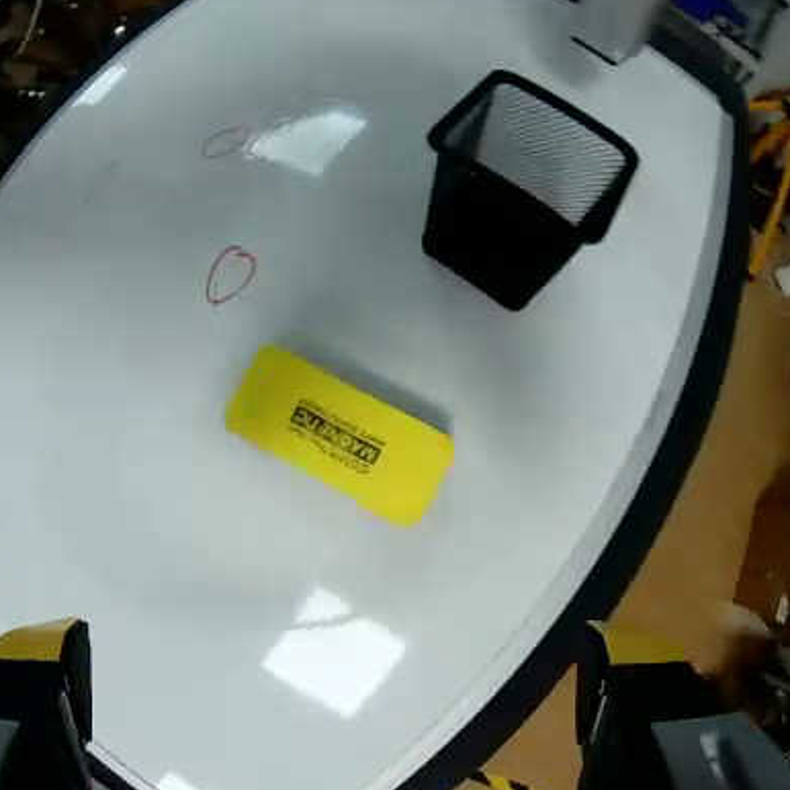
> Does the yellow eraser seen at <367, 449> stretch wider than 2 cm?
yes
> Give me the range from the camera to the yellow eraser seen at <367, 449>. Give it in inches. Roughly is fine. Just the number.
8
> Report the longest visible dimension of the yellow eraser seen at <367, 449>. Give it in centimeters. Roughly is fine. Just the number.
11
